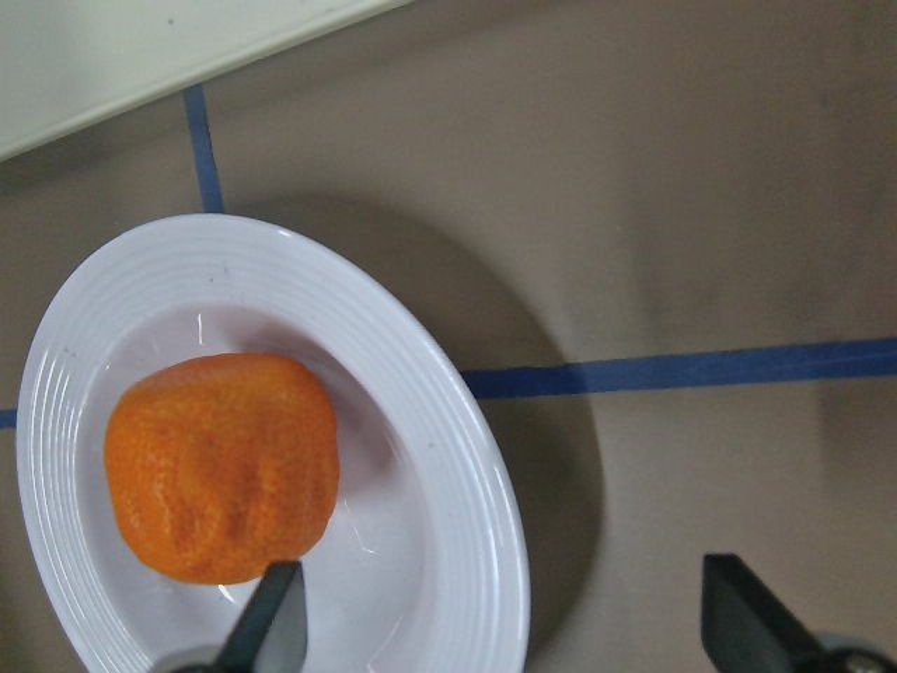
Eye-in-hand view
Operator: To line the hand up with the orange seen at 222,463, how far left or right, and how far up or down? Roughly is fine.
Robot: left 77 millimeters, up 19 millimeters
Operator: Is it an upward or downward move in the gripper's image to point at the plate seen at 418,582?
Robot: down
Operator: The plate seen at 418,582, left or right of the fingertips, and how much? Roughly is fine.
Robot: left 23 millimeters
Operator: Along the approach vector, what's the offset from the TCP to the orange seen at 222,463? Roughly is fine.
Robot: about 27 millimeters
Operator: what depth is the plate seen at 418,582 at
Roughly is fine.
Robot: about 224 millimeters
